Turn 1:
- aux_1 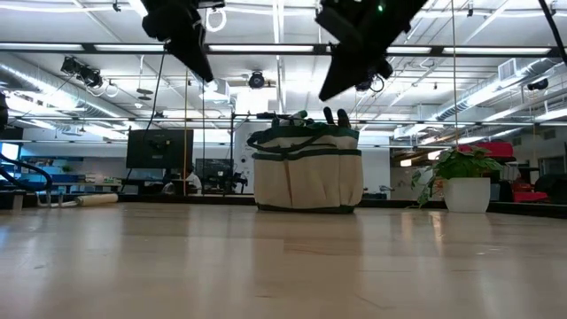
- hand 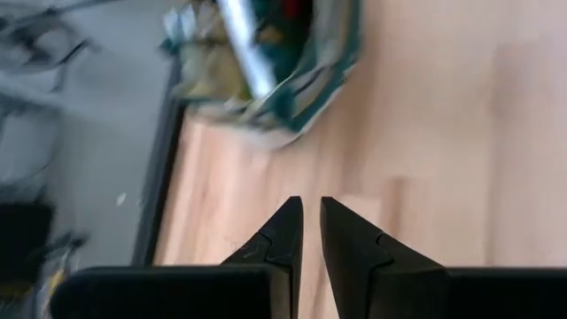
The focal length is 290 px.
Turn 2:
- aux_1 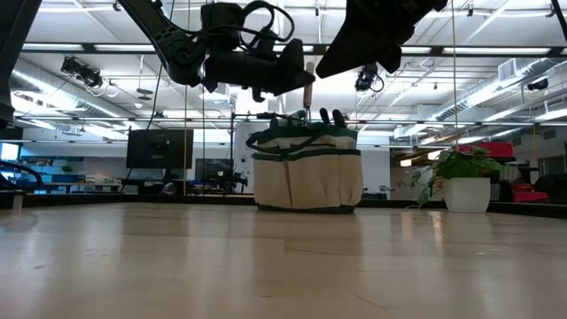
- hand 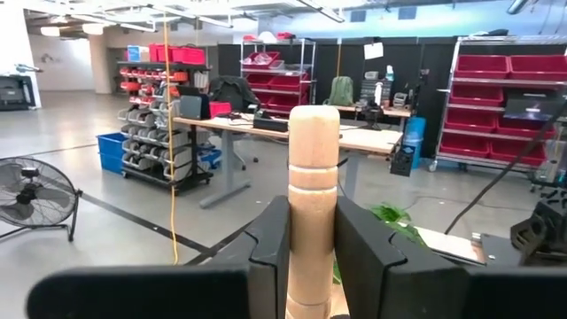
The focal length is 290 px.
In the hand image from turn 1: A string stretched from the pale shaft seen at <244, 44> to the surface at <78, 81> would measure 256.0 cm.
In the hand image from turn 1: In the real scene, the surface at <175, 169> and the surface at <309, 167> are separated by 20.9 cm, point to point.
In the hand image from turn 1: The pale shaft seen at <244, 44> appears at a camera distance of 19.8 cm.
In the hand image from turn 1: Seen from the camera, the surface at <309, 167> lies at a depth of 33.6 cm.
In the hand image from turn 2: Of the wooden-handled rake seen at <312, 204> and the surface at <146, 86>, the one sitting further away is the surface at <146, 86>.
